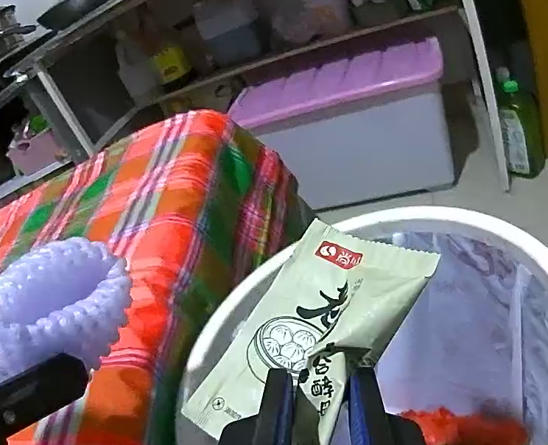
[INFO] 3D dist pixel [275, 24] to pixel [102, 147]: 58.7 cm
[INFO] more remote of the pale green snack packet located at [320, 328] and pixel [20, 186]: Pixel [20, 186]
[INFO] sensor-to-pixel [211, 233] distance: 38.0 cm
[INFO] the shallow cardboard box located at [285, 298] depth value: Not in the image
